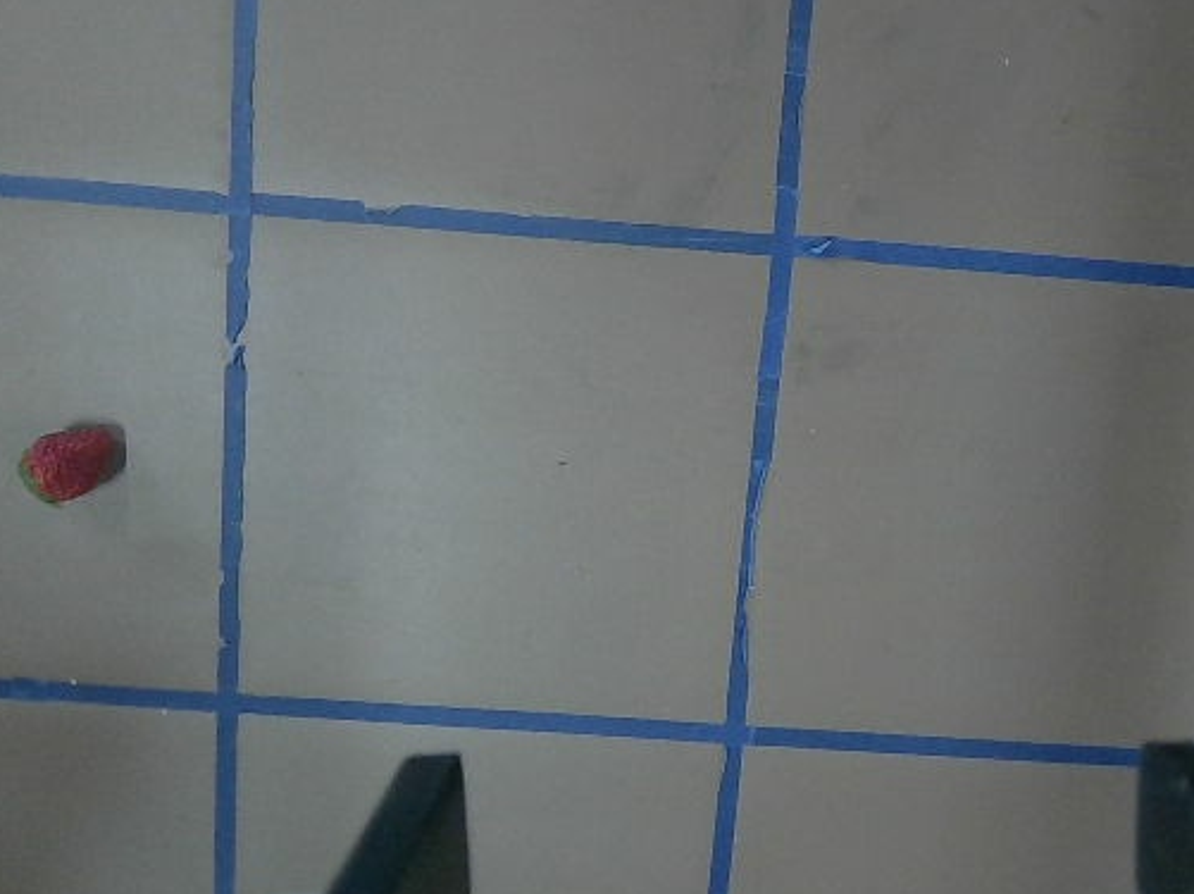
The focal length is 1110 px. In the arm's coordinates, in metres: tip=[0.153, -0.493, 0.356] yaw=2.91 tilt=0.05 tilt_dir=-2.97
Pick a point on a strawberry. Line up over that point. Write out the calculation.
Strawberry: at (65, 466)
Going straight down, the gripper lands at: (713, 435)
Gap right in the image ~ -0.284 m
Gap up in the image ~ -0.002 m
Image right, in the arm's axes = (cos(yaw), sin(yaw)) = (cos(2.91), sin(2.91)) = (-0.973, 0.230)
Image up, in the arm's axes = (-sin(yaw), cos(yaw)) = (-0.230, -0.973)
Move = gap right * image right + gap up * image up = -0.284 * (-0.973, 0.230) + (-0.002) * (-0.230, -0.973) = (0.277, -0.063) m
Target = tip + move = (0.153, -0.493) + (0.277, -0.063) = (0.430, -0.556) m
Length of the move = sqrt(0.277**2 + (-0.063)**2) = 0.284 m
Lined up before the move (within 0.02 m)? 0.284 >= 0.02, so no
